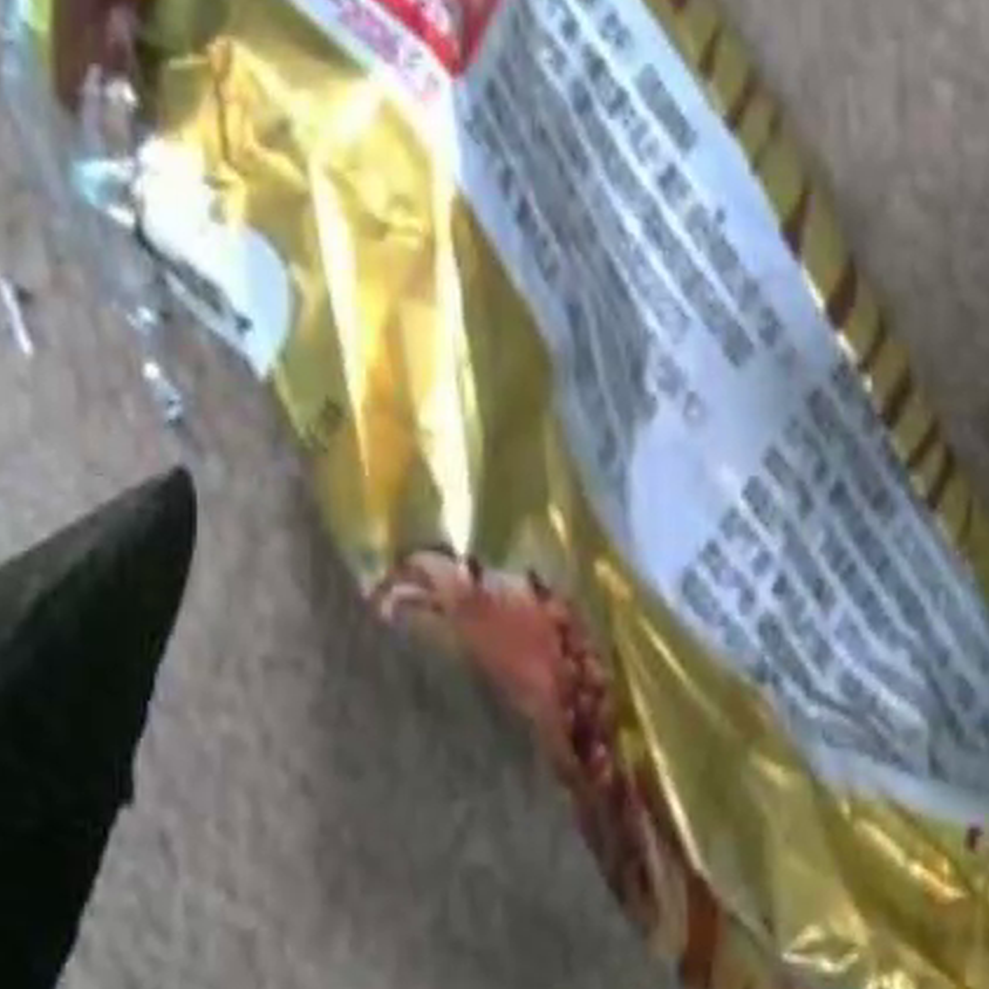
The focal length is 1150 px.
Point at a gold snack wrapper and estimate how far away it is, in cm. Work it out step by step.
Pixel: (439, 139)
Edge pixels: (427, 632), (900, 349)
Size in the image = √((900 − 427)² + (632 − 349)²) = 551 px
Real size ≈ 5.2 cm
Distance from the camera = focal length × real size ÷ size in the image = 1150 × 5.2 ÷ 551 = 10.9 cm
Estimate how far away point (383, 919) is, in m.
0.13
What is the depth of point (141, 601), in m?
0.11
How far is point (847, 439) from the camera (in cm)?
12.1
